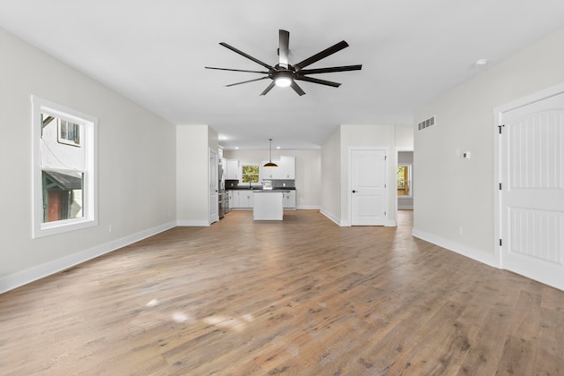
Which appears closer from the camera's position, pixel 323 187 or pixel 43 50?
pixel 43 50

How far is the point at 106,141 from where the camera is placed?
4.22 m

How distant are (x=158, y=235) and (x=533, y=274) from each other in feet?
20.8

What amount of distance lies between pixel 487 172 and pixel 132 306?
4.62 m

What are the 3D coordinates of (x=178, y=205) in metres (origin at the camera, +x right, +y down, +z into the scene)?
(-2.83, 0.48, 7.07)

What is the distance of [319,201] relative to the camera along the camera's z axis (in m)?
11.8

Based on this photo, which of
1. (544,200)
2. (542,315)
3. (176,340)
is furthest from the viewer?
(544,200)

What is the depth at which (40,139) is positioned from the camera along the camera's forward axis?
10.5 feet

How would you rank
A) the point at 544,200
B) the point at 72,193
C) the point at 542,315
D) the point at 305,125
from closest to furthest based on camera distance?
the point at 542,315 → the point at 544,200 → the point at 72,193 → the point at 305,125

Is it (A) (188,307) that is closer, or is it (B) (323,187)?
(A) (188,307)

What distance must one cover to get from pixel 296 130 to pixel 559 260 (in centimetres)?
608

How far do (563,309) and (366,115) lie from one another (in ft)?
15.7

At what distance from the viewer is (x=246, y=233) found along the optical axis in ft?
19.6

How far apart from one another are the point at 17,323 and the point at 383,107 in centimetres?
613

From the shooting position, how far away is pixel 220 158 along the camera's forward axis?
914 centimetres

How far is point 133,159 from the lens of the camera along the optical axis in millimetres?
4998

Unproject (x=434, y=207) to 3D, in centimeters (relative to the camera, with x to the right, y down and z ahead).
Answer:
(287, 36, 484)

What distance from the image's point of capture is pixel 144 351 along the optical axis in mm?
1664

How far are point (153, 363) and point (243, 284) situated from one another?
1.32m

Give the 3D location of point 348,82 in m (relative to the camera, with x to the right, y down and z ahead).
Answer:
(1.07, -1.69, 4.15)

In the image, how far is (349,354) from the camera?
1629 millimetres

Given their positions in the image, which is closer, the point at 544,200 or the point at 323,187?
the point at 544,200

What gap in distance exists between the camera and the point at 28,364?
154 centimetres
